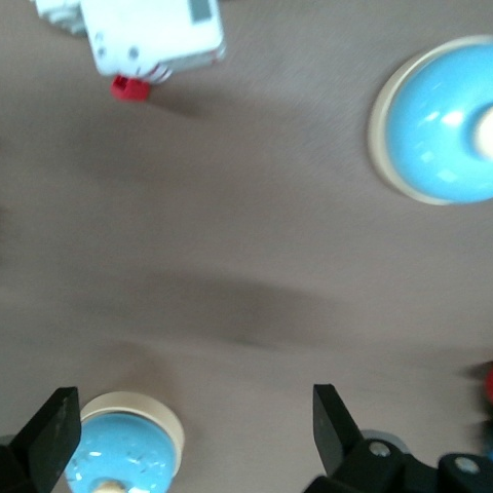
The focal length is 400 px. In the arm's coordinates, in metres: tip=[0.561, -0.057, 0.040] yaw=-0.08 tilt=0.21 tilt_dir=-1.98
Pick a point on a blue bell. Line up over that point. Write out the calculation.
Blue bell: at (121, 447)
Going straight down, the gripper lands at: (206, 336)
Offset right in the picture ≈ -0.040 m
Offset up in the picture ≈ -0.047 m
Picture right, in the arm's axes = (cos(yaw), sin(yaw)) = (cos(-0.08), sin(-0.08)) = (0.997, -0.080)
Picture up, in the arm's axes = (-sin(yaw), cos(yaw)) = (0.080, 0.997)
Move = offset right × picture right + offset up × picture up = -0.040 × (0.997, -0.080) + (-0.047) × (0.080, 0.997) = (-0.044, -0.044) m
Target = tip + move = (0.561, -0.057) + (-0.044, -0.044) = (0.517, -0.101) m
Distance to move = √((-0.044)² + (-0.044)²) = 0.062 m
Lined up before the move (within 0.02 m)? 0.062 ≥ 0.02, so no
